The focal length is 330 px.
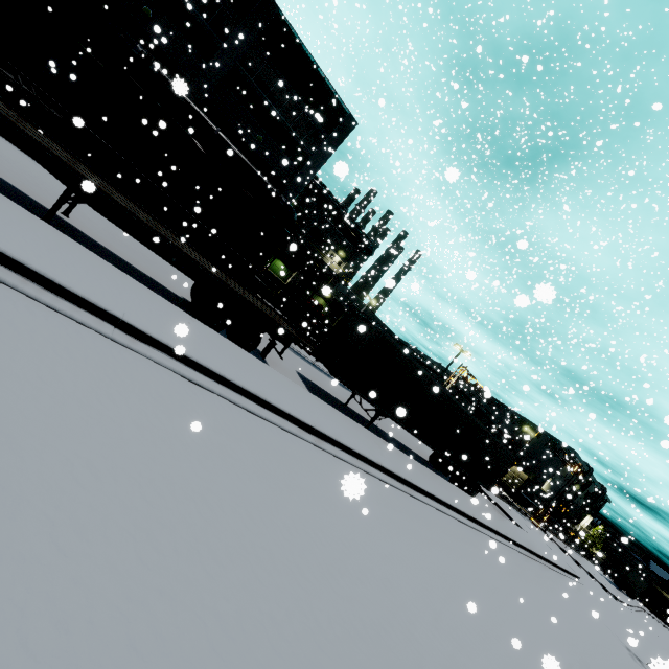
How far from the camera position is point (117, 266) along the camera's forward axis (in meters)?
9.77

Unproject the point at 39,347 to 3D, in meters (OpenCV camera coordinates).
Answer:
(-3.60, 0.16, 4.07)

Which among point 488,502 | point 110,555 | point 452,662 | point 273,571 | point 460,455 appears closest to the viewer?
point 110,555

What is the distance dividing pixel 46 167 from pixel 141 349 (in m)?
5.98

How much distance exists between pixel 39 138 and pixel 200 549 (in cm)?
1001

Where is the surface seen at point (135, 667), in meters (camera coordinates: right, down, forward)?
(-1.30, 2.17, 2.18)

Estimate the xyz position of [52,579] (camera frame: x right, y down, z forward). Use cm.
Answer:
(-189, 164, 224)

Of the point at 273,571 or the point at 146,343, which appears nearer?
the point at 273,571

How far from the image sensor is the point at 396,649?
13.5 ft

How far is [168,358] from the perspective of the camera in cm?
625

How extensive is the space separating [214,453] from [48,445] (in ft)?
6.97

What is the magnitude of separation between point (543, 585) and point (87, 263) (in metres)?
19.4

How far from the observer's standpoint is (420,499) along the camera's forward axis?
1110 cm

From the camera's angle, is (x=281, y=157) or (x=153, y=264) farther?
(x=281, y=157)

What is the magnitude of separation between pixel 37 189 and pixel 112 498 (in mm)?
11524

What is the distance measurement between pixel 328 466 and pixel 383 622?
11.5 ft

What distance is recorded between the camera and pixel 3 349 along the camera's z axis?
3648 mm

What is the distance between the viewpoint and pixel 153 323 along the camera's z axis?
21.7 ft

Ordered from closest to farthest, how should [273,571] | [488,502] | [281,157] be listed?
[273,571] → [281,157] → [488,502]

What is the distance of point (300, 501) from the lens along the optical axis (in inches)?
216

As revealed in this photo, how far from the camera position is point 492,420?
70.4 m

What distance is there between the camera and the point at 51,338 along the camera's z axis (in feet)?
14.5
